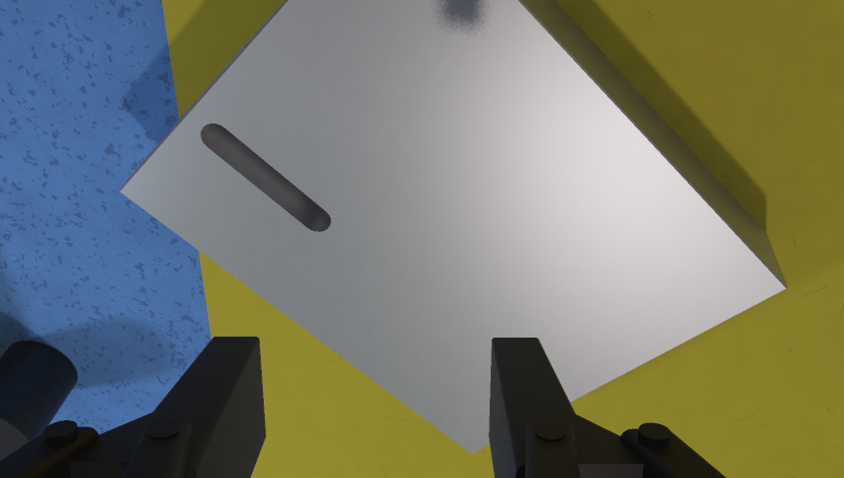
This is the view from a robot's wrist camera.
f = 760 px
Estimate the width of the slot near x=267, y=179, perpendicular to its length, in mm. 10 millimetres
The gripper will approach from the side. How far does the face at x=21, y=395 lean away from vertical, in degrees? 0°
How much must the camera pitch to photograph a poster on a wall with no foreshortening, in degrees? 53°
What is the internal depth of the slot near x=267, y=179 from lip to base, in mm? 13 millimetres
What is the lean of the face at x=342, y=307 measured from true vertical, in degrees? 90°
